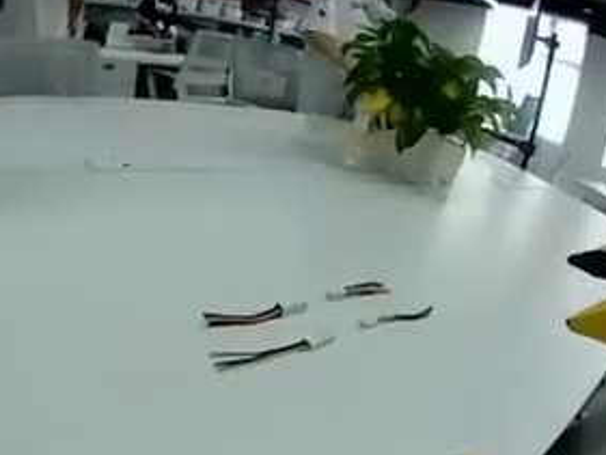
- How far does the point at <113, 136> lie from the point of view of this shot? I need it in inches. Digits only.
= 29.6
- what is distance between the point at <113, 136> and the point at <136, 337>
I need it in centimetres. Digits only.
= 56.3
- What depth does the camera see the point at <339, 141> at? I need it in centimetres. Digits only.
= 95.6
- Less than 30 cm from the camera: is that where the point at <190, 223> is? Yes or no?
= No.
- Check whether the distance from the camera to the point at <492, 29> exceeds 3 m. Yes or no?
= Yes.
